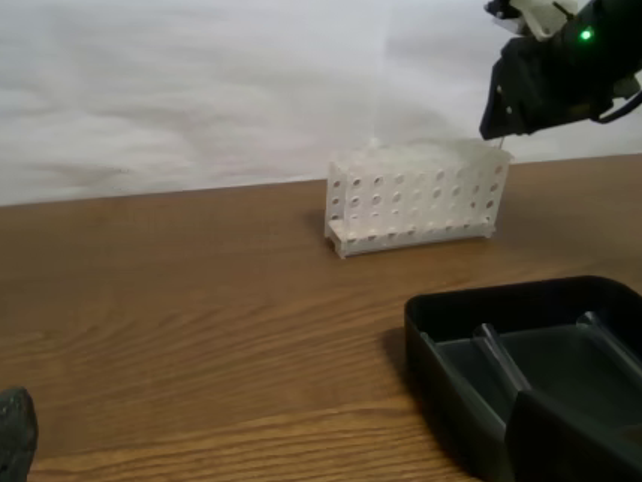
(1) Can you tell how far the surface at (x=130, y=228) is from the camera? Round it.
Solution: Its depth is about 0.52 m.
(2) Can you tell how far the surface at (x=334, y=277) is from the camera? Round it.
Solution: Its depth is about 0.46 m.
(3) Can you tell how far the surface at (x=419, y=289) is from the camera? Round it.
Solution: Its depth is about 0.45 m.
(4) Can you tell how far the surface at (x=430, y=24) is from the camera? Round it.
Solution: Its depth is about 0.61 m.
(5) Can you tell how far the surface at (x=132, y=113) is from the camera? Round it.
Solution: Its depth is about 0.55 m.
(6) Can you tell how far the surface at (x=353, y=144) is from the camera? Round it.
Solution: Its depth is about 0.66 m.
